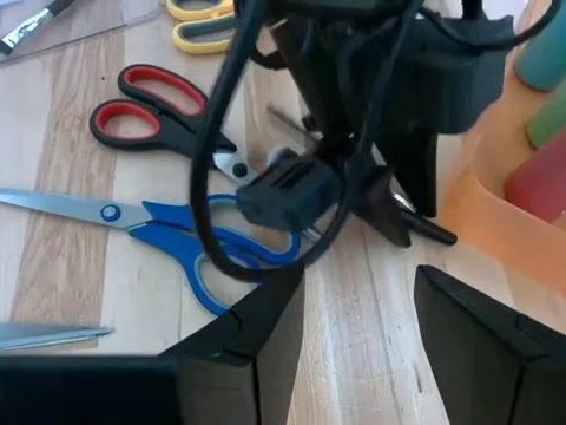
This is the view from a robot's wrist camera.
Query: How far is the blue-handled scissors at (173, 230) in front of your fingers, counting only the gripper's forward direction (inches)? Round it. Format: JSON
Result: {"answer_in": 5}
Query: Gripper aimed at the blue-handled scissors at (173, 230), within 2 inches? Format: JSON
Result: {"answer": false}
